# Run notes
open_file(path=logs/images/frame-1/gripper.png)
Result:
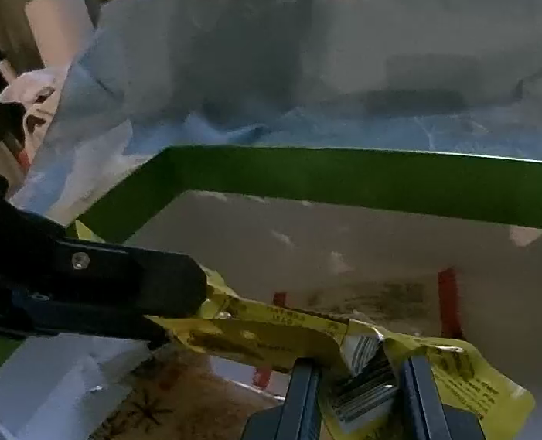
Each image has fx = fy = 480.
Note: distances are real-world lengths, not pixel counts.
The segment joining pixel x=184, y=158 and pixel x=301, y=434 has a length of 23.8 cm.
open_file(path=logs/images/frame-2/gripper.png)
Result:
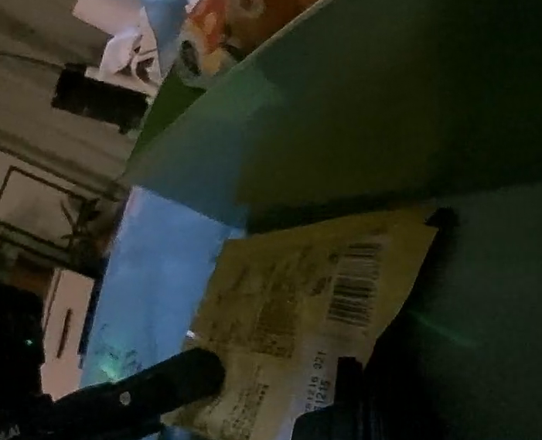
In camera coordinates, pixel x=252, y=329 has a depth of 17.1 cm.
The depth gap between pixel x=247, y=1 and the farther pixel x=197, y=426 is 3.2 cm.
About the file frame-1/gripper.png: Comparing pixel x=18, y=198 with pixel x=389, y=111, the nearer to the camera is pixel x=389, y=111.
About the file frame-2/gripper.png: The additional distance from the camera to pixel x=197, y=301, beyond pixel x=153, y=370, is 7.7 cm.
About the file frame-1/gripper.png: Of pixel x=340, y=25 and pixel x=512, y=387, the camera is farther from pixel x=340, y=25.
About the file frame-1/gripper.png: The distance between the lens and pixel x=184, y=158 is 30.1 cm.
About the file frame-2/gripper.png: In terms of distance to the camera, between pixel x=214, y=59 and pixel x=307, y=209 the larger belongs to pixel x=307, y=209.
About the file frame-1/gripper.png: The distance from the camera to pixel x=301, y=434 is 8.5 cm.
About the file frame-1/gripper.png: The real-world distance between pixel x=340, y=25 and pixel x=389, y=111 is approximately 12.5 cm.
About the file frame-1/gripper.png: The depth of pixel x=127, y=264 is 12.3 cm.
